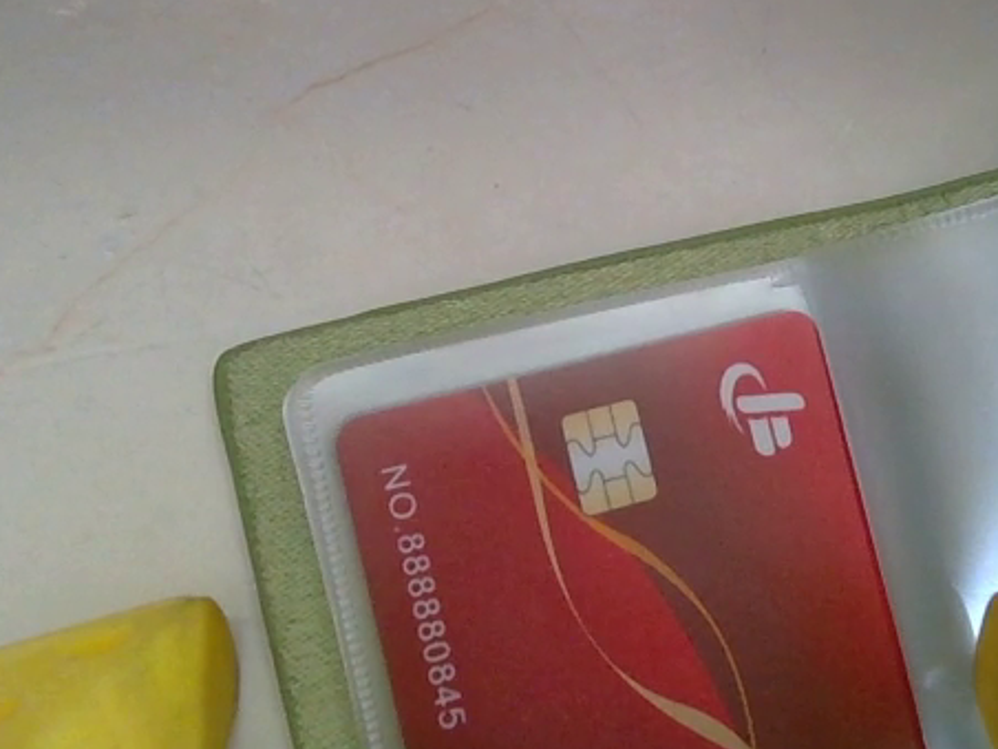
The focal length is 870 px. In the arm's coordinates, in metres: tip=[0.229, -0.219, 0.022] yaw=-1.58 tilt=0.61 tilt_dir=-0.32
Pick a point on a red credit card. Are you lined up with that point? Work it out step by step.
Red credit card: pixel (634, 672)
Going straight down, the gripper lands at: (602, 640)
Offset right in the image ~ 0.003 m
Offset up in the image ~ -0.003 m
Image right, in the arm's axes = (cos(yaw), sin(yaw)) = (cos(-1.58), sin(-1.58)) = (-0.009, -1.000)
Image up, in the arm's axes = (-sin(yaw), cos(yaw)) = (1.000, -0.009)
Move = offset right * image right + offset up * image up = 0.003 * (-0.009, -1.000) + (-0.003) * (1.000, -0.009) = (-0.003, -0.003) m
New position = tip + move = (0.229, -0.219) + (-0.003, -0.003) = (0.226, -0.222) m
Length of the move = sqrt((-0.003)**2 + (-0.003)**2) = 0.004 m
Lined up (within 0.02 m)? 0.004 < 0.02, so yes
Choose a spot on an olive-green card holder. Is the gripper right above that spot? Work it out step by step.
Olive-green card holder: pixel (274, 518)
Going straight down, the gripper lands at: (602, 640)
Offset right in the image ~ -0.035 m
Offset up in the image ~ 0.013 m
Image right, in the arm's axes = (cos(yaw), sin(yaw)) = (cos(-1.58), sin(-1.58)) = (-0.009, -1.000)
Image up, in the arm's axes = (-sin(yaw), cos(yaw)) = (1.000, -0.009)
Move = offset right * image right + offset up * image up = -0.035 * (-0.009, -1.000) + 0.013 * (1.000, -0.009) = (0.013, 0.035) m
New position = tip + move = (0.229, -0.219) + (0.013, 0.035) = (0.242, -0.184) m
Length of the move = sqrt(0.013**2 + 0.035**2) = 0.037 m
Lined up (within 0.02 m)? 0.037 >= 0.02, so no
